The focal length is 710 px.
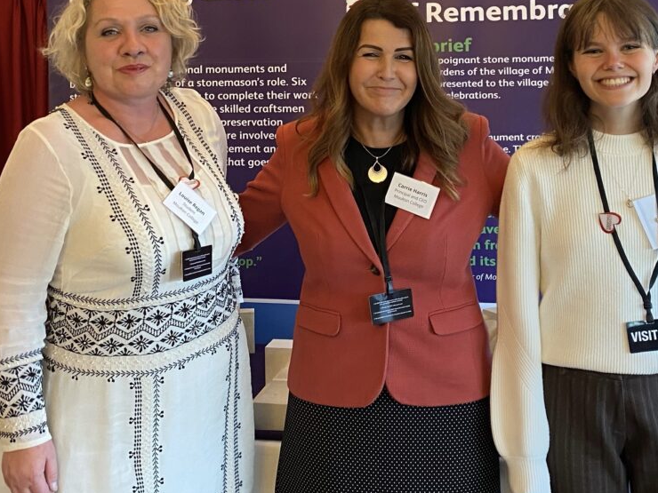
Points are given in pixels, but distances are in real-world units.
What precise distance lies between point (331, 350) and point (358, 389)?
95mm

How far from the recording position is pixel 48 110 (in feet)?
11.7

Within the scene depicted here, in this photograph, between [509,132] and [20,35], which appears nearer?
[509,132]

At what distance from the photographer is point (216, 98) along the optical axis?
291cm

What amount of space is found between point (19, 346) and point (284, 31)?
71.7 inches

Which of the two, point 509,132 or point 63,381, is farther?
point 509,132

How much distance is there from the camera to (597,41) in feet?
4.15

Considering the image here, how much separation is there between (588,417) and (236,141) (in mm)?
2004

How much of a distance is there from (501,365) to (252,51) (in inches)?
74.6

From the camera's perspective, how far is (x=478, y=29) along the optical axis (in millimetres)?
2618

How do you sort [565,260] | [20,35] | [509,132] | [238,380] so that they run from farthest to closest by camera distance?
[20,35], [509,132], [238,380], [565,260]

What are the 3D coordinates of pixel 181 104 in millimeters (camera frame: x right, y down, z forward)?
(-318, -311, 1567)

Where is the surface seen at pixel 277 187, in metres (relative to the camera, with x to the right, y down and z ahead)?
(-0.11, -0.13, 1.59)

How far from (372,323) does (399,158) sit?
1.12ft

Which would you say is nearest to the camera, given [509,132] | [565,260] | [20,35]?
[565,260]

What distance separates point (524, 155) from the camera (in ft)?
4.37

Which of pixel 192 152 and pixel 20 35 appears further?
pixel 20 35

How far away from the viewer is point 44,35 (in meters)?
3.76

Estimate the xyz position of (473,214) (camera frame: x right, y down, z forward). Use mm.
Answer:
(294, -65, 1426)

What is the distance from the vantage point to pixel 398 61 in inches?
54.6

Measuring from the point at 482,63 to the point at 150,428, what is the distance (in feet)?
6.12

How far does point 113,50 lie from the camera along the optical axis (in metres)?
1.37

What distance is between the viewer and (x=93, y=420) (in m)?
1.38
